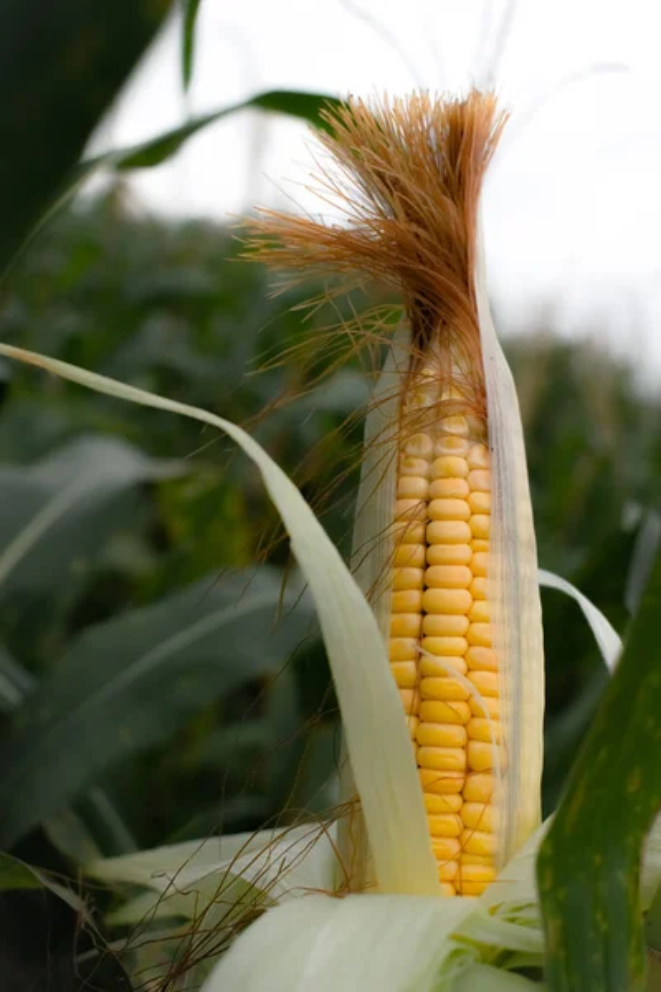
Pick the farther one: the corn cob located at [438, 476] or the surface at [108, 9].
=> corn cob located at [438, 476]
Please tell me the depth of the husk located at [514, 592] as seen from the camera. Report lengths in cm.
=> 44.2
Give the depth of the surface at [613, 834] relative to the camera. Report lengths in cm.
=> 36.1
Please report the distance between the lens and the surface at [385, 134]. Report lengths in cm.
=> 44.6
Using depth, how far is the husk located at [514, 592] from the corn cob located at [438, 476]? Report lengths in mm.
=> 42
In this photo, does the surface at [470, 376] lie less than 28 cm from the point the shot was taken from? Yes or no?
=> No.
